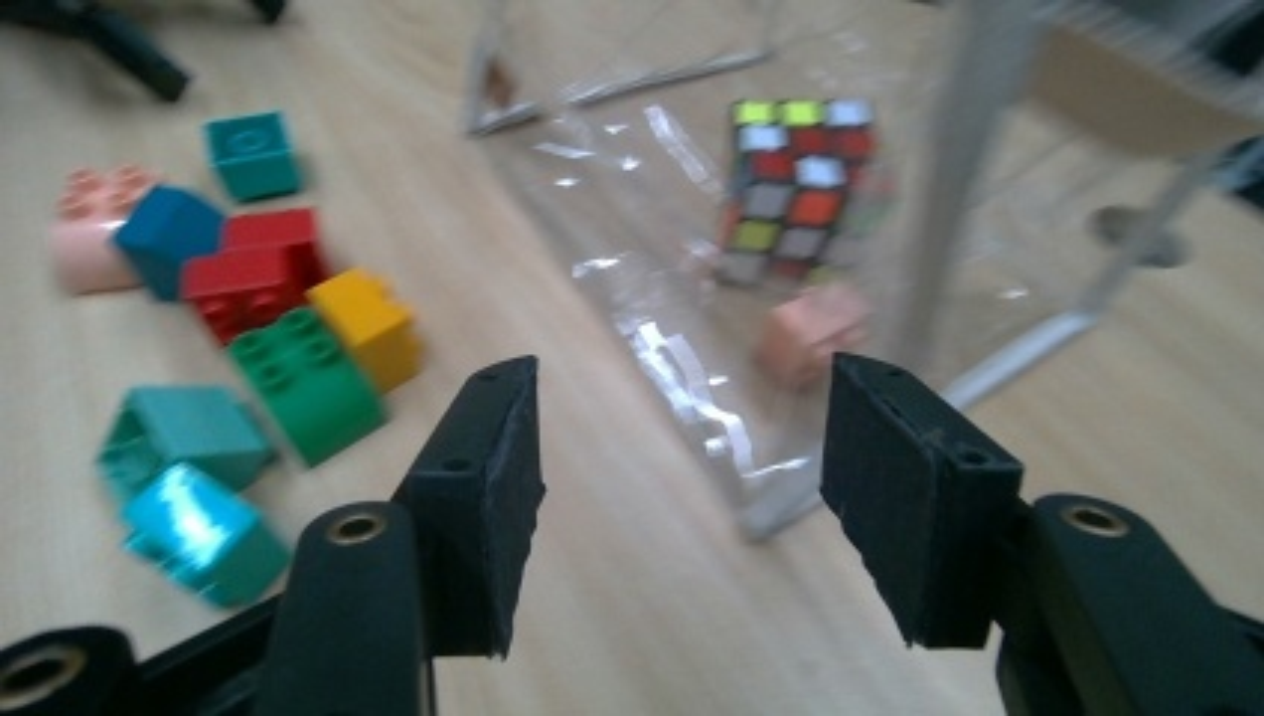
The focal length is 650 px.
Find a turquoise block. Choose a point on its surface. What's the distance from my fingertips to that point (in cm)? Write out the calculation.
Where the fingertips would meet: at (682, 396), depth ≈ 11.2 cm
Turquoise block: at (204, 535), depth ≈ 16.9 cm
Ahead = object depth - fingertip depth = 16.9 - 11.2 = 5.7 cm
Right of the fingertips ≈ -12.1 cm
Down from the fingertips ≈ 4.0 cm
Total distance = √(ahead² + right² + down²) = √(5.7² + (-12.1)² + 4.0²) = 14.0 cm
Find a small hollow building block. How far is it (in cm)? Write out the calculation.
Position in the image: (356, 305)
Edges: (337, 277), (412, 374)
Span in the image = √((412 - 337)² + (374 - 277)²) = 123 px
Actual span ≈ 4.2 cm
Distance from the camera = focal length · actual span / span in the image = 650 · 4.2 / 123 = 22.2 cm
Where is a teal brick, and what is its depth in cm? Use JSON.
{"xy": [183, 425], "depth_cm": 19.2}
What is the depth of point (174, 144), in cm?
30.3
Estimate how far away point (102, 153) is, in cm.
29.4
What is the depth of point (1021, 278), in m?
0.308
